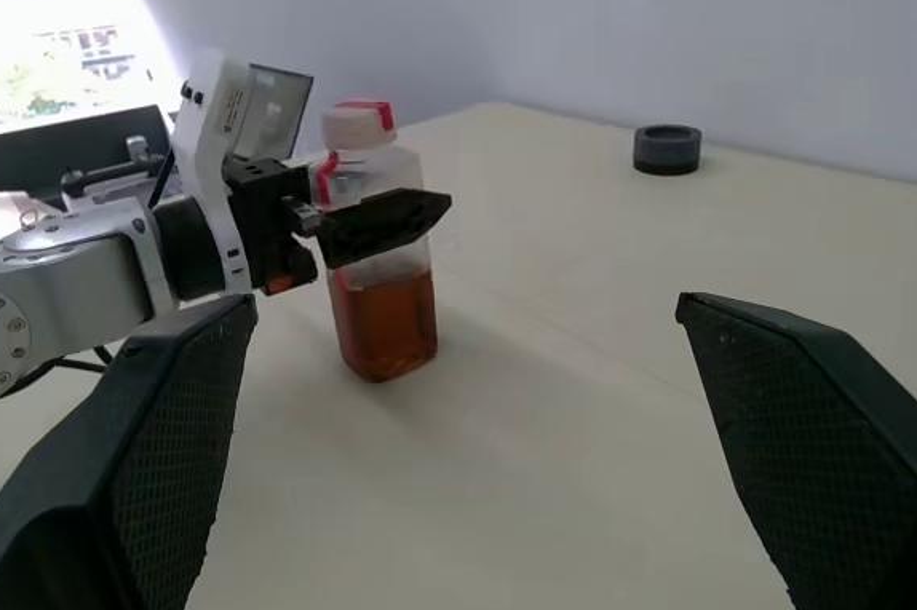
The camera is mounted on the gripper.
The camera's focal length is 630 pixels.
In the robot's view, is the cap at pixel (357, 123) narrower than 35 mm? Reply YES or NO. YES
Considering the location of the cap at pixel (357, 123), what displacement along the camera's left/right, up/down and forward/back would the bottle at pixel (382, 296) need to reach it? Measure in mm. 11 mm left, 84 mm up, 46 mm back
